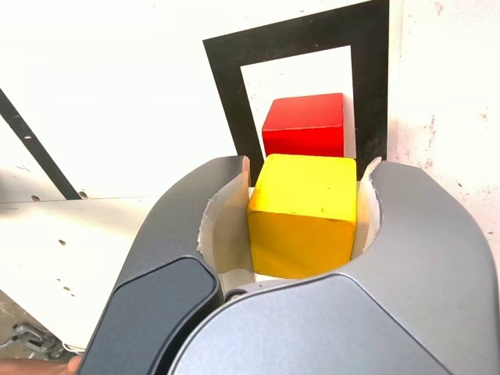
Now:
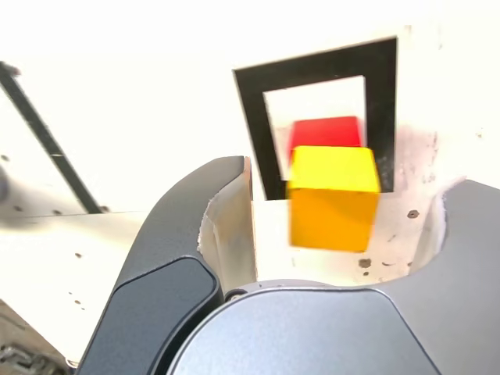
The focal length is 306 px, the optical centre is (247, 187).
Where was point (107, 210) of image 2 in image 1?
[85, 196]
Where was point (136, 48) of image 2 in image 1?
[97, 16]
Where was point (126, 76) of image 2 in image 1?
[90, 50]
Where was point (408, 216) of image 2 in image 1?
hidden
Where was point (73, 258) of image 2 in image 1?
[57, 245]
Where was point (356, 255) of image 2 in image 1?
hidden
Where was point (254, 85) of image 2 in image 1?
[228, 58]
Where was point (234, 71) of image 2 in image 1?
[205, 42]
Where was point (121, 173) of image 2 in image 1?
[96, 157]
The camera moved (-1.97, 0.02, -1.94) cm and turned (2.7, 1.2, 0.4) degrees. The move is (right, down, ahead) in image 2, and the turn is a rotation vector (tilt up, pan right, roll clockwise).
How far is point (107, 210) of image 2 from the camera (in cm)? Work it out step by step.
Match in image 1: (85, 196)
Lens distortion: small
With the camera's turn undone = (85, 196) rotated by (-2.7, -1.2, -0.4) degrees = (76, 212)
Parallax in x = 76 - 107 = -31 px
Pixels from centre = 76 - 247 = -171 px
Depth = (focal length × move right - pixels from centre × move ahead) / parallax = (306 × (-1.97) - (-171) × (-1.94)) / (-31) = (-602.82 - 331.74) / (-31) = -934.56 / (-31) = 30.1 cm
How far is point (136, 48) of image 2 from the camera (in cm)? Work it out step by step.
Match in image 1: (97, 16)
Lens distortion: small
With the camera's turn undone = (97, 16) rotated by (-2.7, -1.2, -0.4) degrees = (92, 34)
Parallax in x = 92 - 136 = -44 px
Pixels from centre = 92 - 247 = -155 px
Depth = (focal length × move right - pixels from centre × move ahead) / parallax = (306 × (-1.97) - (-155) × (-1.94)) / (-44) = (-602.82 - 300.7) / (-44) = -903.52 / (-44) = 20.5 cm
